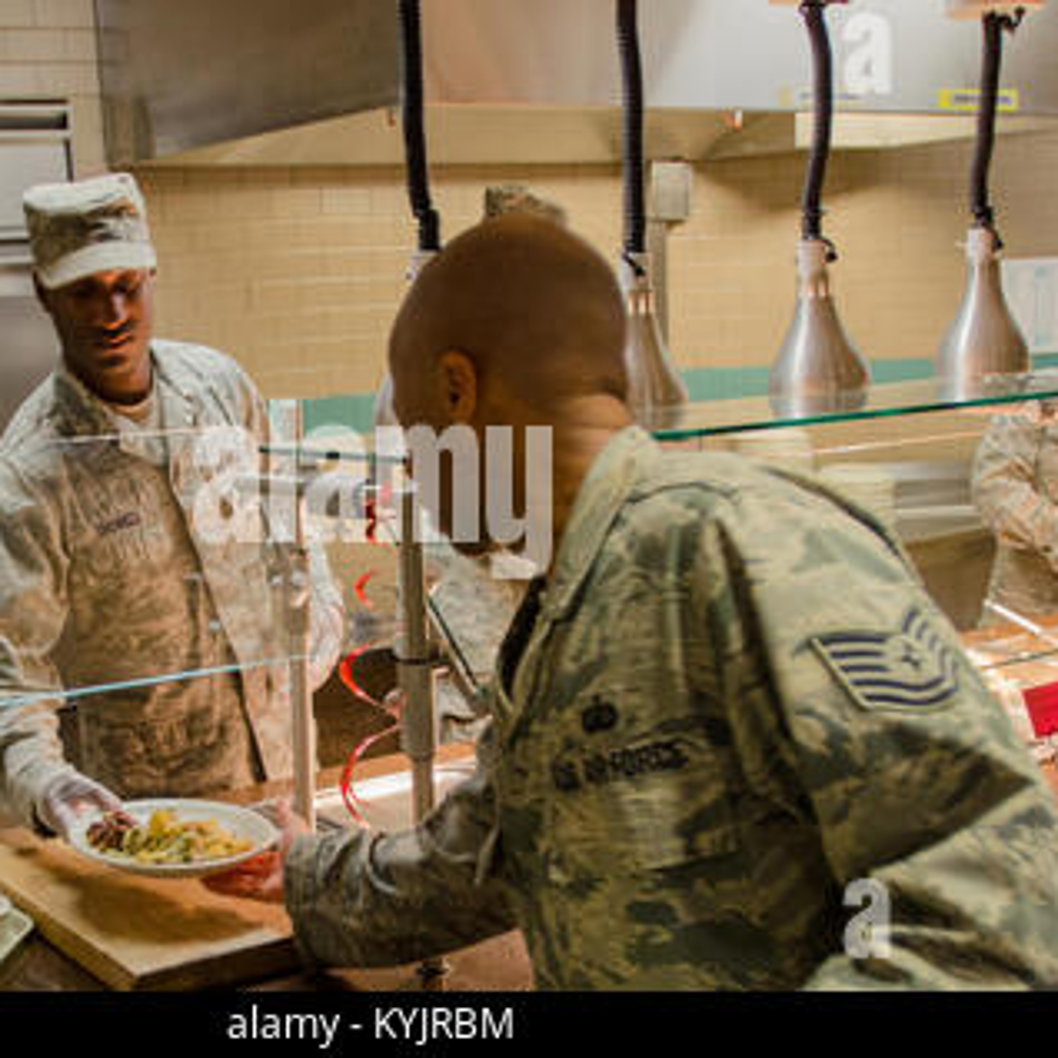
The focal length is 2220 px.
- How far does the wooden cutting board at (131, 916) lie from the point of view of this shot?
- 221.6 centimeters
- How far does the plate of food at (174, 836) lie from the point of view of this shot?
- 227.6 centimeters
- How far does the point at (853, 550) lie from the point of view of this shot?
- 178.6 centimeters
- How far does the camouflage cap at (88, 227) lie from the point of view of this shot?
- 315.2 centimeters
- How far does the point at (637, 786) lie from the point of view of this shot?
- 186.4 centimeters
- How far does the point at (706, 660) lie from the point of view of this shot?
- 183.6 centimeters
